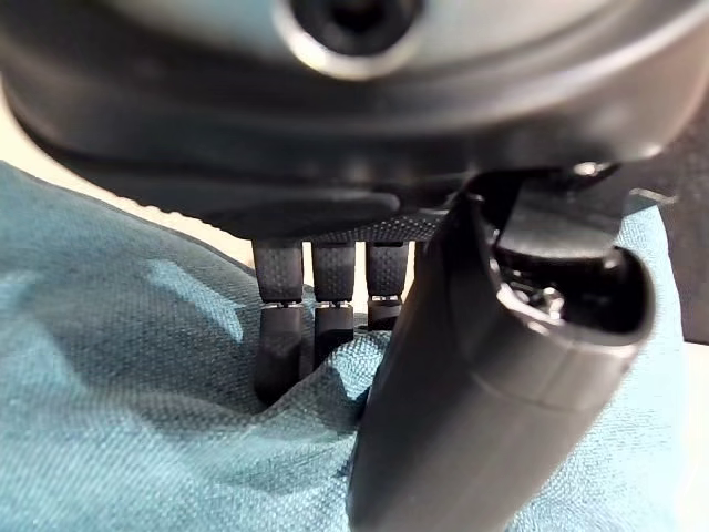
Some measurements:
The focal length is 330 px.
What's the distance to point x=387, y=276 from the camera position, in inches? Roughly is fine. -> 5
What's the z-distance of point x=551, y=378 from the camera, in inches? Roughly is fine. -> 2
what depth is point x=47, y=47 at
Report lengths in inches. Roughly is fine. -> 2
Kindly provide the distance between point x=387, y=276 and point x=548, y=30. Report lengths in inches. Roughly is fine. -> 4
